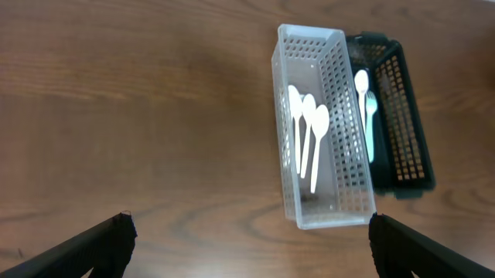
<question>The white plastic spoon at (320, 123) is how far from the camera? Report lengths in cm. Number only.</question>
<answer>48.4</answer>
<question>Relative to my fingertips, how far to the side is the white plastic spoon at (320, 123)? Report lengths in cm.</question>
<answer>13.7 to the right</answer>
